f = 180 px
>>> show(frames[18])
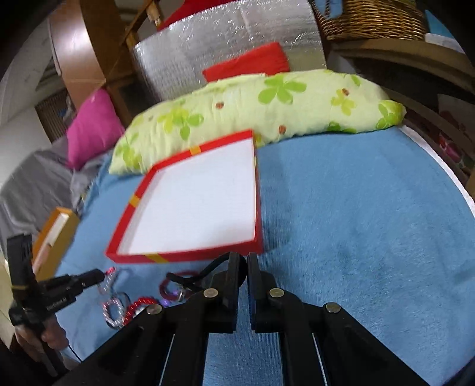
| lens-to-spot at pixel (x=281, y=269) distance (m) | 0.181 |
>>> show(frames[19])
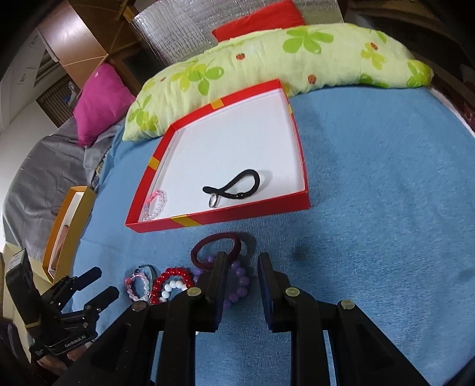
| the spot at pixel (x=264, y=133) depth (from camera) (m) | 0.248 |
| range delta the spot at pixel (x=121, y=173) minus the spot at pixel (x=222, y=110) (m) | 0.125 |
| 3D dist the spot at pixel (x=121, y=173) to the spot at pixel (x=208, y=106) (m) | 0.344 |
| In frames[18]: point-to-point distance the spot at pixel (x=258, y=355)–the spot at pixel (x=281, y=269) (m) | 0.093 |
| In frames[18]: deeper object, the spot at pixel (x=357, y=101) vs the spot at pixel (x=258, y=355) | spot at pixel (x=357, y=101) |
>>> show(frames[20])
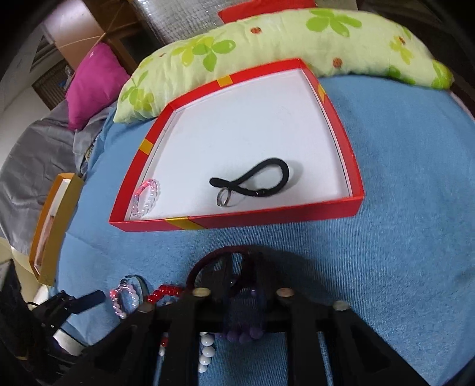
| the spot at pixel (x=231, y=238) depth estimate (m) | 0.150 |
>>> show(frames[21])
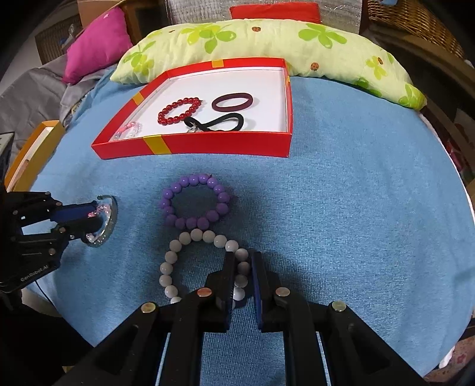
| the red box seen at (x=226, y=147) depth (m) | 0.171 |
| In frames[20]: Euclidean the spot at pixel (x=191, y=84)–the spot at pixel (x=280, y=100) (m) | 0.193 |
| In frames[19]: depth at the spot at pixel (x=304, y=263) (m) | 0.147 |
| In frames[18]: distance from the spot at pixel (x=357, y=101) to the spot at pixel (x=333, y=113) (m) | 0.077 |
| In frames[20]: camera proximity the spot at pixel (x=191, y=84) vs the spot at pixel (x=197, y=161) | spot at pixel (x=197, y=161) |
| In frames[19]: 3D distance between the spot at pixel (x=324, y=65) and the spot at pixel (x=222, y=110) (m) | 0.226 |
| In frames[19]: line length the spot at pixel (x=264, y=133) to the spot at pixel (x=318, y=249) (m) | 0.180 |
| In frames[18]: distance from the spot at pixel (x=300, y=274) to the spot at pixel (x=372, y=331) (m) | 0.099 |
